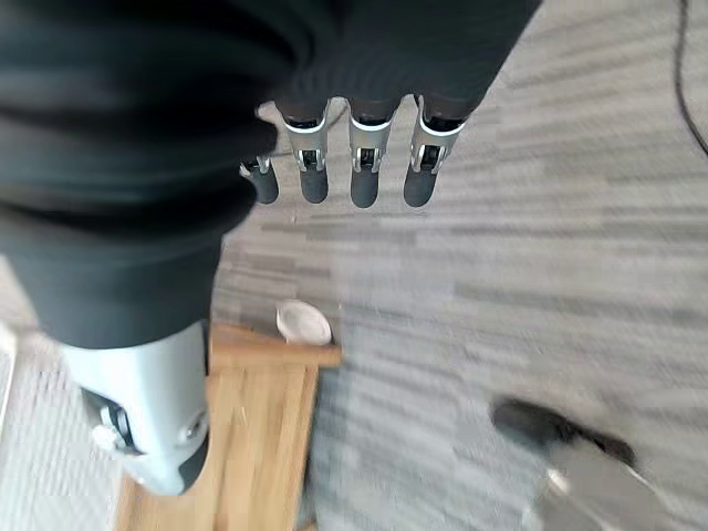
How far is it from the surface at (627, 513) over to the surface at (76, 139)? In m, please. Answer: 0.479 meters
Would you say the surface at (448, 218) lies more than 0.5 meters from where the camera is? (yes/no) Answer: yes
For this image, determine the depth of the surface at (522, 448). In m, please. Answer: 0.544 meters
Can you tell if the surface at (354, 513) is closer to the camera than the surface at (627, 513)? (yes/no) Answer: no
